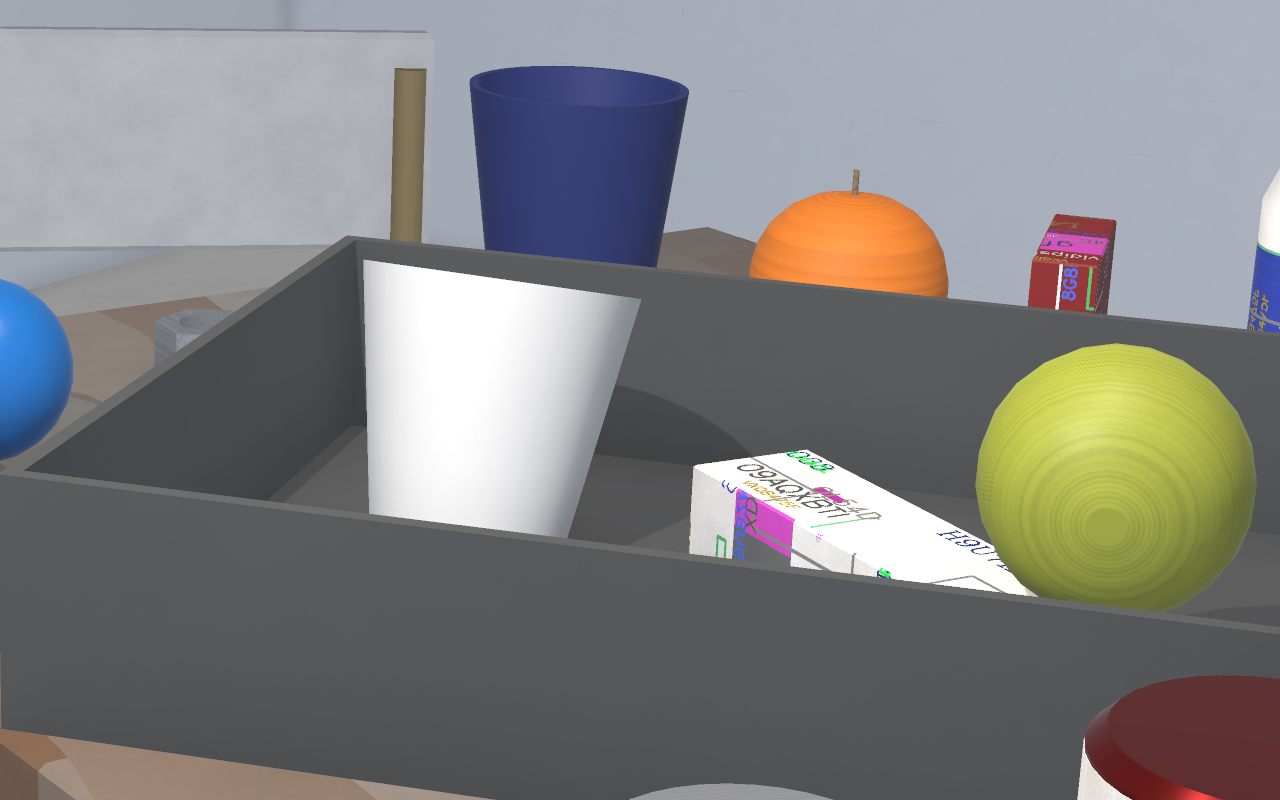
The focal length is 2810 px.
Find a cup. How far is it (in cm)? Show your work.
Position in the image: (576, 160)
Endpoints: (476, 151), (673, 172)
Size in the image = sqrt((673 - 476)**2 + (172 - 151)**2) = 198 px
Real size ~ 8.2 cm
Distance = focal length * real size / size in the image = 2810 * 8.2 / 198 = 116.4 cm
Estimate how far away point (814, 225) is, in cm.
113.2
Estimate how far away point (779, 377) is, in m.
1.017
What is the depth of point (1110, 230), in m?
1.136
